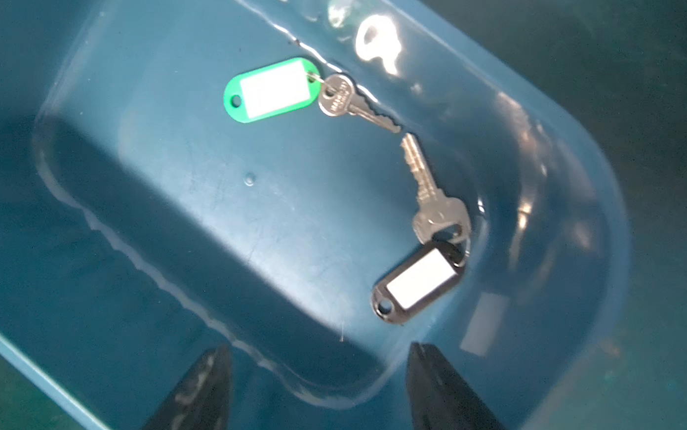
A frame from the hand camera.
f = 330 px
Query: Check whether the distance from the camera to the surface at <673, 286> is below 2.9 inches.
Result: no
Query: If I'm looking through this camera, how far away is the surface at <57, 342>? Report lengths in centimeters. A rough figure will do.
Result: I'd say 11 centimeters.
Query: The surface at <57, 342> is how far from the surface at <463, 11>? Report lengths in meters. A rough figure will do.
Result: Roughly 0.21 meters.
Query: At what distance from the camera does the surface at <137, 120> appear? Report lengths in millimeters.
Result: It's 159 millimeters away.
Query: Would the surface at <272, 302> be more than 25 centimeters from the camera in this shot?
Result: no
